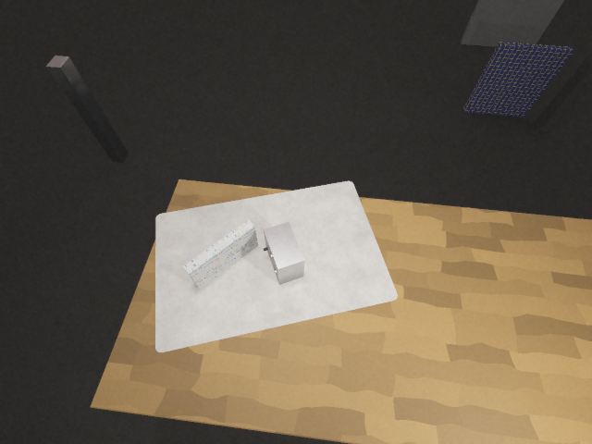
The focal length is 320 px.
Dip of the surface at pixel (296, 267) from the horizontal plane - 89°
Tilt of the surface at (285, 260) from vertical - 89°
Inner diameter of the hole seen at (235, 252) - 1.6 inches
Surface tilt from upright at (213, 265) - 0°
